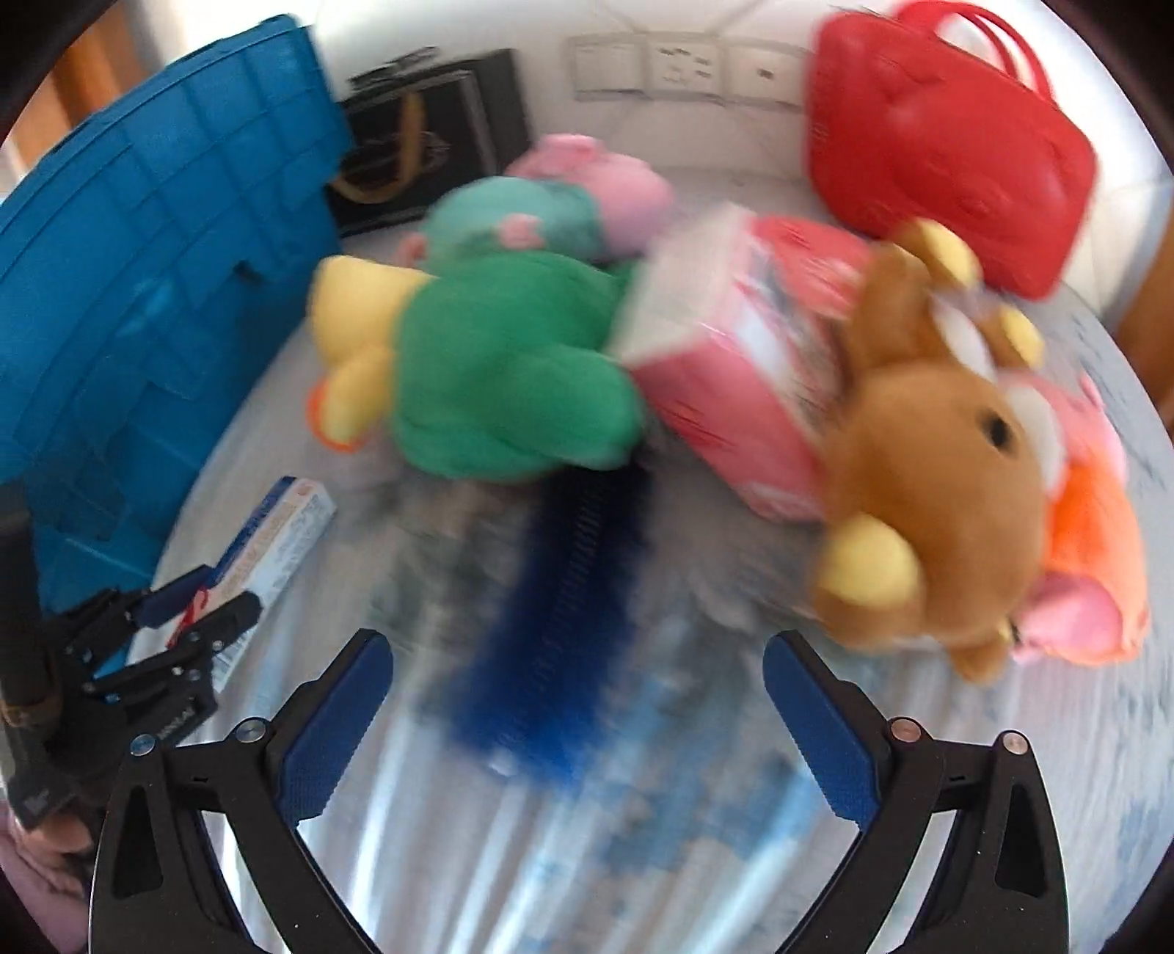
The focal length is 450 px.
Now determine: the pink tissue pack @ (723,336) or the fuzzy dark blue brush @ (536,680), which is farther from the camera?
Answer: fuzzy dark blue brush
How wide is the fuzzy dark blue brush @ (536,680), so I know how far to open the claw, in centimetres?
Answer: 5.8
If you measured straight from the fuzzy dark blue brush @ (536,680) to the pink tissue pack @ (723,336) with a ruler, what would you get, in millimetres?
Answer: 152
